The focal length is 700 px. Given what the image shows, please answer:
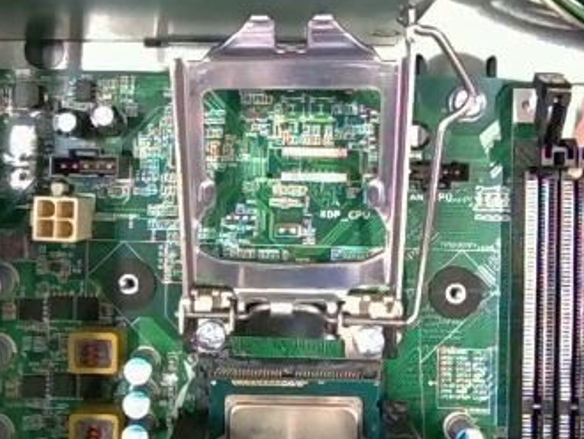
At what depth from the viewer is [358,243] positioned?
0.16 metres

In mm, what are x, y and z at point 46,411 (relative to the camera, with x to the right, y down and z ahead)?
(-57, 45, 164)

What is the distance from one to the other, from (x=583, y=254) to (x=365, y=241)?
0.05 metres

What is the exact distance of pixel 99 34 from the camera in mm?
158

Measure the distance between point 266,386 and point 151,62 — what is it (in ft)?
0.26

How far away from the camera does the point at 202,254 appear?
159 millimetres

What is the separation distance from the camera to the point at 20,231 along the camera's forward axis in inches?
6.25

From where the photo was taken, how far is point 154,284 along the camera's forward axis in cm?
16.2

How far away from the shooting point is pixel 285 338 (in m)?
0.16

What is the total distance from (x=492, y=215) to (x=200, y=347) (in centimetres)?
7.4

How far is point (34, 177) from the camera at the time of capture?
6.33 inches

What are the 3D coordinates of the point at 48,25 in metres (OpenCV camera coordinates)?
(-0.054, -0.043, 0.150)

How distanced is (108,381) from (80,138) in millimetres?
56

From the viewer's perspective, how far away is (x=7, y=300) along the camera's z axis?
0.534 feet

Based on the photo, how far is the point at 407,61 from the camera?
0.13m

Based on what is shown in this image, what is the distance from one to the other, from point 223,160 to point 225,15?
0.04 meters

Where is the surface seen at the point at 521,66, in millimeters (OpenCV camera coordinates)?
(55, -37, 170)
